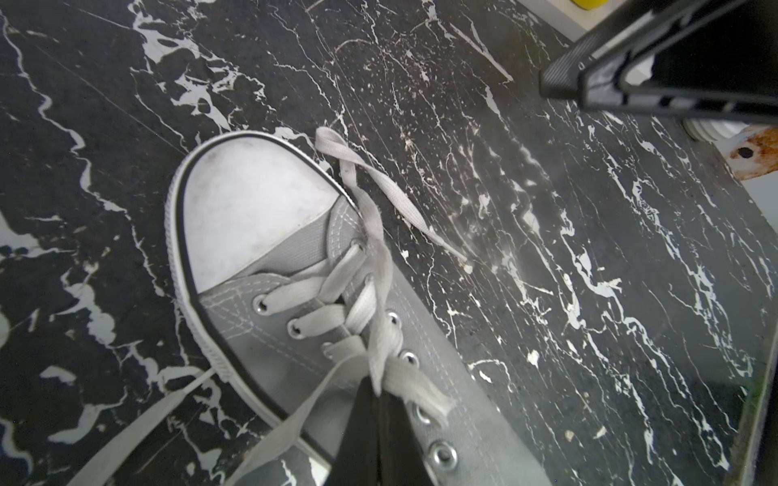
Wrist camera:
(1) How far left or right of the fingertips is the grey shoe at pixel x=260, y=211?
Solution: Left 4.9 centimetres.
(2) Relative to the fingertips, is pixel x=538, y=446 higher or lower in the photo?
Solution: Lower.
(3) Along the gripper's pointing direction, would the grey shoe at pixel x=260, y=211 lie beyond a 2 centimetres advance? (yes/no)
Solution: Yes.
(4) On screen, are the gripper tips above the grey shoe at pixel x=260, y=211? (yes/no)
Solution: No.
